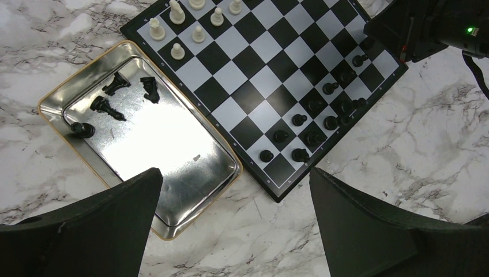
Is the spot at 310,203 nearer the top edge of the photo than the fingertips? no
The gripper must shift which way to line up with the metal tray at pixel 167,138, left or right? left
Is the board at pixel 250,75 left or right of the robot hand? right
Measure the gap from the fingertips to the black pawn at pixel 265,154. 16.6 centimetres
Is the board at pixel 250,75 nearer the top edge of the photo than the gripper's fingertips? yes
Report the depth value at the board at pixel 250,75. 31.6 centimetres
